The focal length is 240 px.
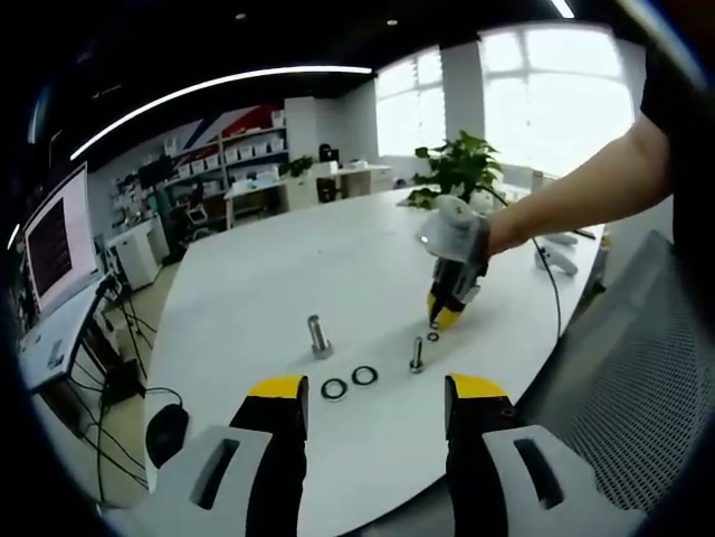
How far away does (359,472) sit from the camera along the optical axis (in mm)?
182

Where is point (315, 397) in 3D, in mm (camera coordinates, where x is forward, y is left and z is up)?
(271, 75, -162)

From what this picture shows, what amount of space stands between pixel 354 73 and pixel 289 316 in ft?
17.174

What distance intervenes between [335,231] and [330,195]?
346.7cm

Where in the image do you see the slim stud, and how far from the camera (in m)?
(417, 356), 0.297 m

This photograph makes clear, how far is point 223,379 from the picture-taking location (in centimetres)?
28.4

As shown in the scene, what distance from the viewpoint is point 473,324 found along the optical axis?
36.8cm

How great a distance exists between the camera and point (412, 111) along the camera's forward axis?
9.944 feet

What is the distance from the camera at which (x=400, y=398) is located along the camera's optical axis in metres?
0.265

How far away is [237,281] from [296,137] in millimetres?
5110

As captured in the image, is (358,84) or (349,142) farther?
(349,142)

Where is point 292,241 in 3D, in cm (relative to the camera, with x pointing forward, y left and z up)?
(76.4, 27.4, 10.7)

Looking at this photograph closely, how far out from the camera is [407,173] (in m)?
3.649

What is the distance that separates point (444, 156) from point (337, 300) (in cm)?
85.6

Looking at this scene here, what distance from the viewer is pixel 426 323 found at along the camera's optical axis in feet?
1.257

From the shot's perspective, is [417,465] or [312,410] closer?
[417,465]

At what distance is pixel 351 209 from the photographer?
41.87 inches

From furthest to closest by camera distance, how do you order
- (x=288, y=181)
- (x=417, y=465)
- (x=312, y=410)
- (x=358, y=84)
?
(x=358, y=84), (x=288, y=181), (x=312, y=410), (x=417, y=465)
